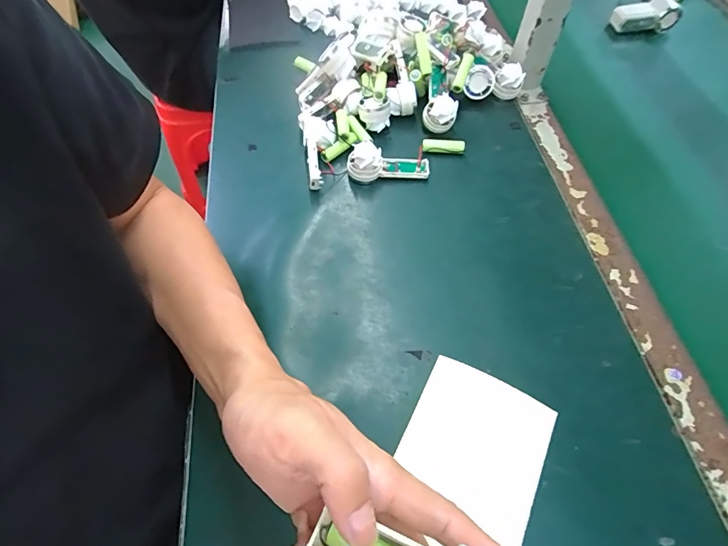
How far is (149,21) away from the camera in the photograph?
0.860 meters

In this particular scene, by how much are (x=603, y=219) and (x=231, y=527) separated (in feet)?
1.537

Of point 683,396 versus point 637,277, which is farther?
point 637,277

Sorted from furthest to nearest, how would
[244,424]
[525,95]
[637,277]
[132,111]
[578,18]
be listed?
[578,18] > [525,95] > [637,277] > [132,111] > [244,424]

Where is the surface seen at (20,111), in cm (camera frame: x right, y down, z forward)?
(-17.0, -8.0, 20.5)

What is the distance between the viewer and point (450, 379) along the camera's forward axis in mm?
361

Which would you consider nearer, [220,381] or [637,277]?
[220,381]

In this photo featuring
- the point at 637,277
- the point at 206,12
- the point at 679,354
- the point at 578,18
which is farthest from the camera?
the point at 206,12

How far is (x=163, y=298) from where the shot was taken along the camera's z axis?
1.040 ft

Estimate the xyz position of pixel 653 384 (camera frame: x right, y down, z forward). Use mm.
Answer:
(256, 98, 365)

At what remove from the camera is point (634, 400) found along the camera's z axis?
357 millimetres

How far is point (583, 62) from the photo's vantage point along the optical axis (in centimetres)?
68.2

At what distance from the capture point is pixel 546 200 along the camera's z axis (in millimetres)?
482

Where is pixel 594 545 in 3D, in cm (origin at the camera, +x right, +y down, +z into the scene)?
(17.0, 20.0, 30.4)

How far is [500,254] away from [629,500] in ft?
0.800

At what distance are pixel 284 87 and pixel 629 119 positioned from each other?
0.515 m

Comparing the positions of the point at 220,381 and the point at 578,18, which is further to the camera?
the point at 578,18

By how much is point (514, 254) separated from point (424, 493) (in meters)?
0.310

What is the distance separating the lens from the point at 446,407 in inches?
13.98

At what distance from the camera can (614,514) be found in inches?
12.29

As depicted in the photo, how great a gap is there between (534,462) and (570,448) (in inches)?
1.30

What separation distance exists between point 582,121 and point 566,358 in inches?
19.88

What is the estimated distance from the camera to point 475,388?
356 mm
